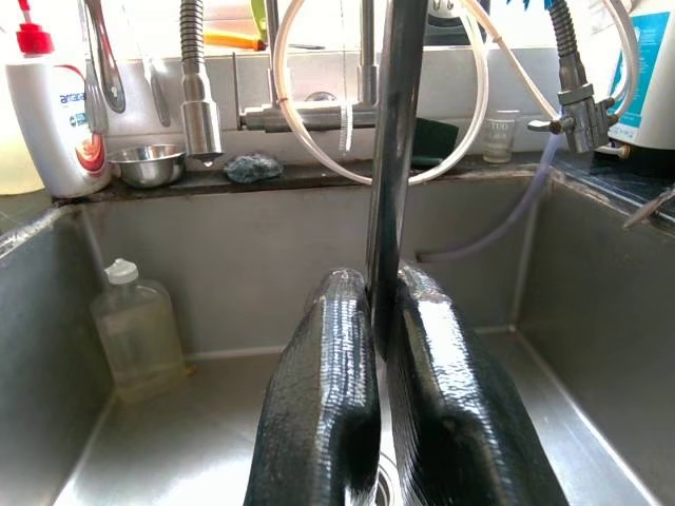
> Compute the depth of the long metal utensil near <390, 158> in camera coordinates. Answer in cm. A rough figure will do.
8 centimetres
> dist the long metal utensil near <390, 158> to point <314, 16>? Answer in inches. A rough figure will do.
18 inches
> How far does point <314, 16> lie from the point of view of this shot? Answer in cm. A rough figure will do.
46 centimetres
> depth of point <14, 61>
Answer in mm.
387 millimetres
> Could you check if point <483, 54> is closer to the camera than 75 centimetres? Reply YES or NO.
YES
